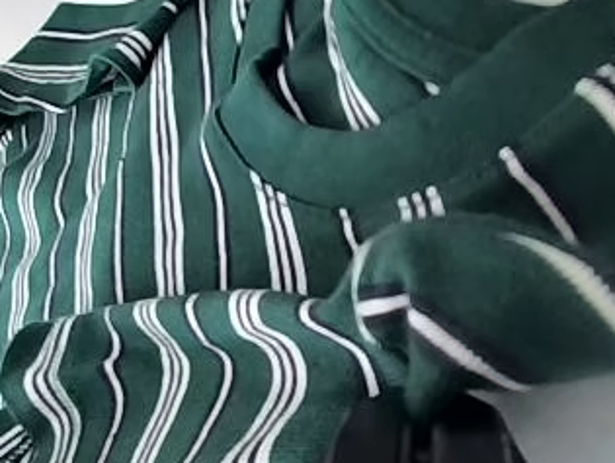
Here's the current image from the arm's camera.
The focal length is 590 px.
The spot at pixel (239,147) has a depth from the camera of 0.18 m.
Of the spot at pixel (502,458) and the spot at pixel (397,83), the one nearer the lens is the spot at pixel (502,458).
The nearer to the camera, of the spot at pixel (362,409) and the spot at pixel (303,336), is the spot at pixel (362,409).
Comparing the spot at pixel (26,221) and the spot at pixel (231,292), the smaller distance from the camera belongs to the spot at pixel (231,292).
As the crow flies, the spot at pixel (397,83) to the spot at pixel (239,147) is 0.05 m.
